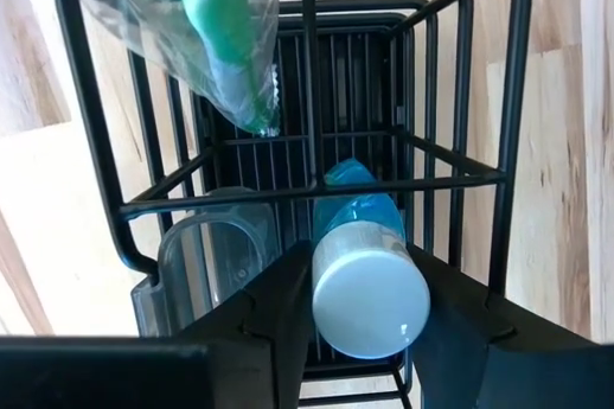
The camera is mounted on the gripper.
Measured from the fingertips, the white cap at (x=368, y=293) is 1.3 in away.
